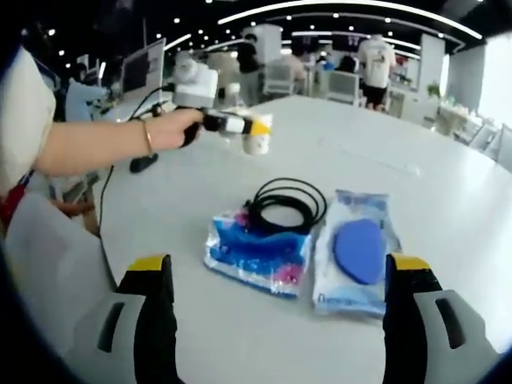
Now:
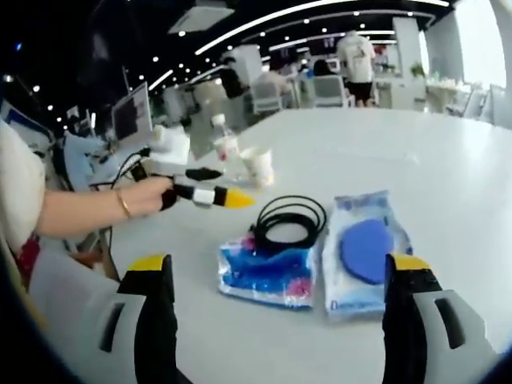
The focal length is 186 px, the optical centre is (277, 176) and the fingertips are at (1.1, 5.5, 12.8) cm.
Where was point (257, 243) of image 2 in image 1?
[251, 220]
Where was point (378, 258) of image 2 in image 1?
[370, 259]
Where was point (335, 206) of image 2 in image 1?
[335, 198]
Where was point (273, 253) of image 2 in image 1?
[266, 234]
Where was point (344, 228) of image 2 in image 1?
[341, 222]
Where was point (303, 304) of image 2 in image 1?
[290, 292]
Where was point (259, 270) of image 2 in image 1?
[250, 248]
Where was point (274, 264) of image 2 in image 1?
[266, 244]
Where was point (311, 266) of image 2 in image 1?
[305, 254]
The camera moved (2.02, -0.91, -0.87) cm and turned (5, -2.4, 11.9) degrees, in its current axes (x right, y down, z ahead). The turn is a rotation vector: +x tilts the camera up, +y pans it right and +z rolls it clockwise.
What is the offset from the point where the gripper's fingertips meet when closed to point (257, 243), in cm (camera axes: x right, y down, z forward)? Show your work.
Same point in image 1: (251, 220)
Lens distortion: small
With the camera's turn undone = (251, 220) rotated by (-5, 2.4, -11.9) degrees = (270, 241)
Disparity in x = 270 - 257 = 13 px
Pixels from centre = 270 - 277 = -7 px
Depth = (focal length * move right - pixels from centre * move ahead) / disparity = (186 * 2.02 - (-7) * (-0.87)) / 13 = (375.72 - 6.09) / 13 = 369.63 / 13 = 28.4 cm
Right of the camera ~ -3.2 cm
Down from the camera ~ 10.7 cm
Offset = (right, down, depth) - fingertips = (-3.2, 10.7, 28.4) - (1.1, 5.5, 12.8) = (-4.3, 5.2, 15.6) cm
Between the fingers? no
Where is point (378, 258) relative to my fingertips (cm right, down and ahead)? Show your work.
Same point in image 1: (370, 259)
Lens distortion: significant, but it mostly cancels in the depth
With the camera's turn undone = (370, 259) rotated by (-5, 2.4, -11.9) degrees = (402, 258)
Disparity in x = 402 - 378 = 24 px
Pixels from centre = 402 - 277 = 125 px
Depth = (focal length * move right - pixels from centre * move ahead) / disparity = (186 * 2.02 - 125 * (-0.87)) / 24 = (375.72 - (-108.75)) / 24 = 484.47 / 24 = 20.2 cm
Right of the camera ~ 13.5 cm
Down from the camera ~ 10.9 cm
Offset = (right, down, depth) - fingertips = (13.5, 10.9, 20.2) - (1.1, 5.5, 12.8) = (12.4, 5.4, 7.4) cm
Between the fingers? no
